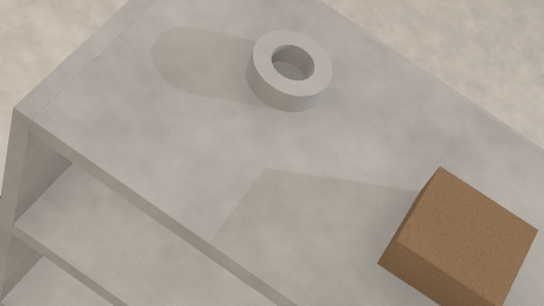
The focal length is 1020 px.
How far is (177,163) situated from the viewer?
2.174ft

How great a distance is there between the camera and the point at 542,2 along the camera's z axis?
2.736 meters

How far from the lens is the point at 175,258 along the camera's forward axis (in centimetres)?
77.8

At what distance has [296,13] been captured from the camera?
0.771 metres

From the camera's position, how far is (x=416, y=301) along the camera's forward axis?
657 mm

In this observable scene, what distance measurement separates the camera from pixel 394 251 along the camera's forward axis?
2.121ft

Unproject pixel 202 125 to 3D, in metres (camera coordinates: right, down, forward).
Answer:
(-0.047, -0.018, 0.686)

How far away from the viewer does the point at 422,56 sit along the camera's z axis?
2.491 metres

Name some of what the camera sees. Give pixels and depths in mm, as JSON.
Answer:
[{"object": "box", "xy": [459, 248], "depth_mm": 649}]

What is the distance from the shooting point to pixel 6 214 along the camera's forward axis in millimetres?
748

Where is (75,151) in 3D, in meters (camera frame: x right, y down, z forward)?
(-0.125, -0.001, 0.646)
